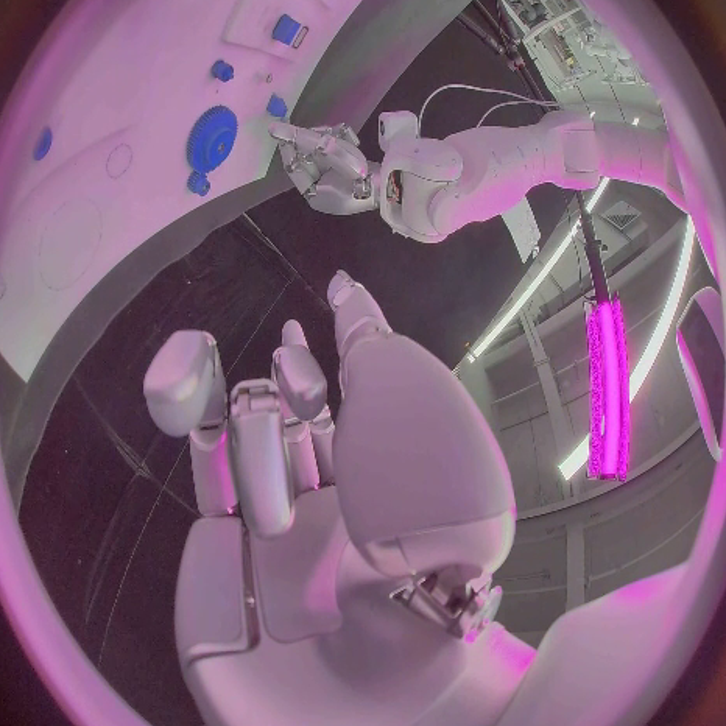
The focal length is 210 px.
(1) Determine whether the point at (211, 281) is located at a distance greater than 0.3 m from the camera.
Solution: yes
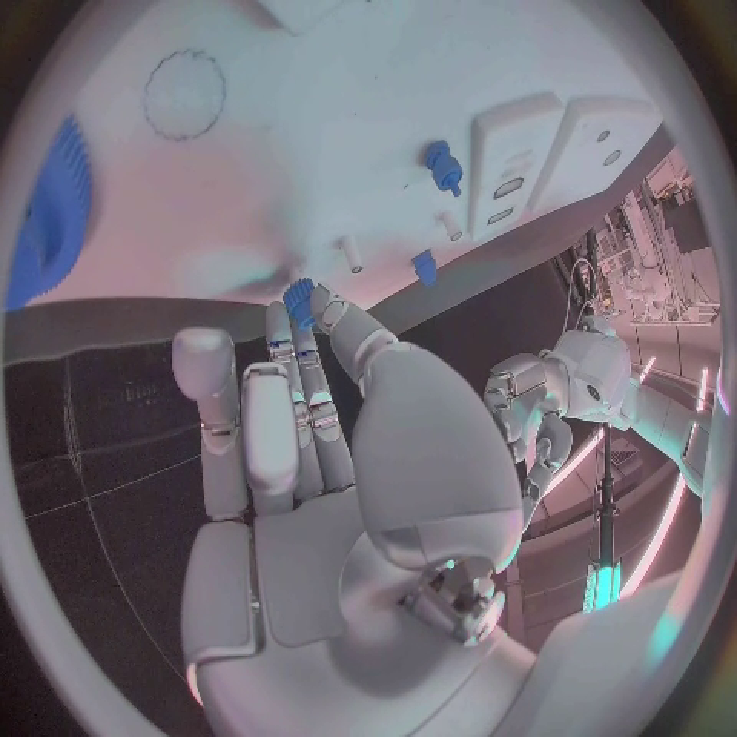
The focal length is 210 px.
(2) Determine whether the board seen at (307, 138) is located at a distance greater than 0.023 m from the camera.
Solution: yes
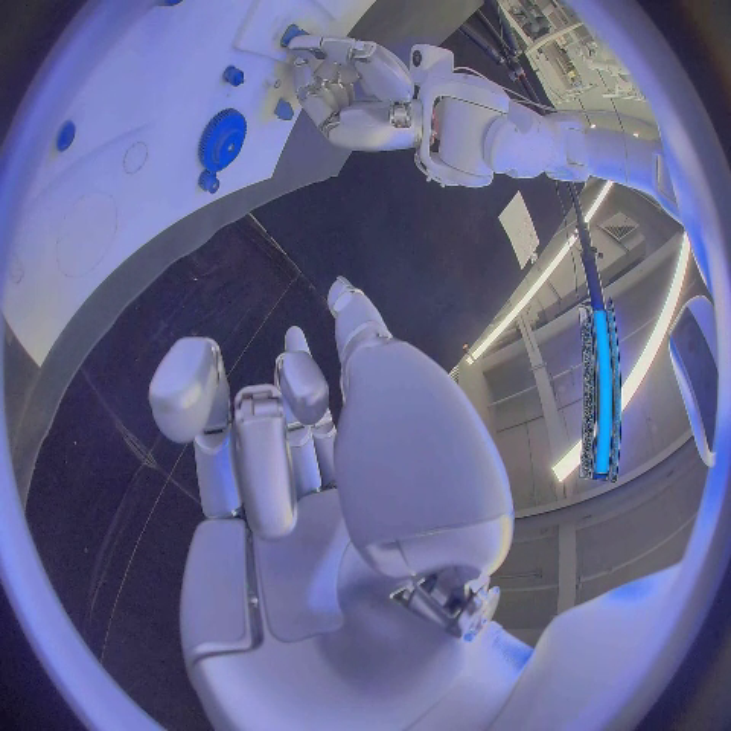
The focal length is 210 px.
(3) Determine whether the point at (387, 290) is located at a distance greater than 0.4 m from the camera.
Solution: yes
